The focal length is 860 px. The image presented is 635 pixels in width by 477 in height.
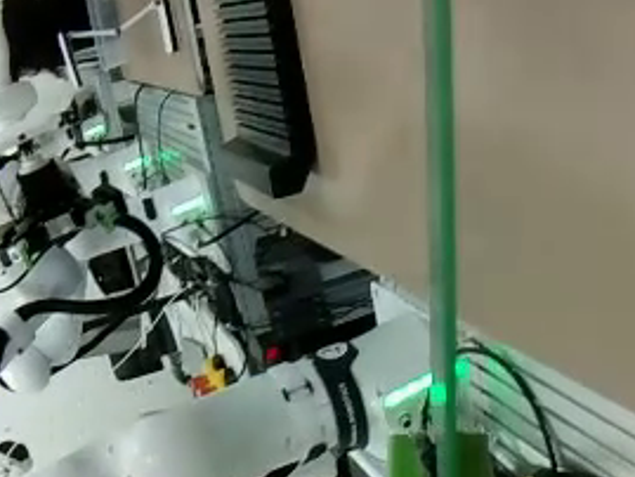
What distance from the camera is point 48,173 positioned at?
3.165 feet

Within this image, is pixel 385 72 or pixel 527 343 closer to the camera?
pixel 527 343

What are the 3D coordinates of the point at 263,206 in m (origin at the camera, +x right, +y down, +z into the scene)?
(-0.065, -0.038, 1.004)

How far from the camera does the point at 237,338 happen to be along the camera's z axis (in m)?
2.129

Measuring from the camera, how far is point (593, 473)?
75.4 cm

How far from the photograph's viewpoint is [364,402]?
953 mm

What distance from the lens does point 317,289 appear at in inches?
86.45

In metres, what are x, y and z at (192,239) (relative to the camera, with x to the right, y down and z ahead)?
(-0.306, 0.002, 2.058)

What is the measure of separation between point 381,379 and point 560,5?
63.2cm

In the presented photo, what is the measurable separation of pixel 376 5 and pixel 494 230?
0.609 ft

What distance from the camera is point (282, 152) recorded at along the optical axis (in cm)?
78.8

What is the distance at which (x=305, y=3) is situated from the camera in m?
0.706

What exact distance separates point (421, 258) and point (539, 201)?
180mm

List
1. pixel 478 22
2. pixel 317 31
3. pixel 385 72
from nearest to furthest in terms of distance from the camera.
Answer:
pixel 478 22, pixel 385 72, pixel 317 31

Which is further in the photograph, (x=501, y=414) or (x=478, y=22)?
(x=501, y=414)

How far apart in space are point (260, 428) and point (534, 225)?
21.20 inches

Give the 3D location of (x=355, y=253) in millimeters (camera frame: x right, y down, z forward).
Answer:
(33, 14, 755)

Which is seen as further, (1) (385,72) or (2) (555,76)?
(1) (385,72)

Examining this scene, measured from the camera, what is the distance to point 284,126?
770 millimetres

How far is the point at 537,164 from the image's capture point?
0.454 metres

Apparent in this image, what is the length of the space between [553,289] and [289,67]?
36.7 cm

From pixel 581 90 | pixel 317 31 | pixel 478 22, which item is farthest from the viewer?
pixel 317 31

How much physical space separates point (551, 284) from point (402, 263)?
0.667 ft
